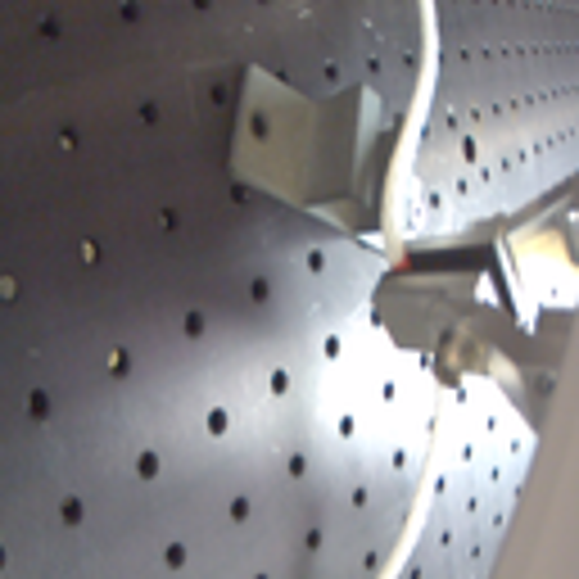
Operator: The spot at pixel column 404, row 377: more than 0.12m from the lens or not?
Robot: yes
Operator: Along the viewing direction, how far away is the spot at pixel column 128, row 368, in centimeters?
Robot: 12.7cm
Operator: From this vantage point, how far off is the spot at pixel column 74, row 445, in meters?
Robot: 0.117m
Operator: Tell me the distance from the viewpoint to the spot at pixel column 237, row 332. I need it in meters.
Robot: 0.147m
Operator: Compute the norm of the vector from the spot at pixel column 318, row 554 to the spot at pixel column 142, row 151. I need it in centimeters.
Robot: 12.3cm
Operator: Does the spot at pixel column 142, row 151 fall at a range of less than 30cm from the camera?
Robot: yes
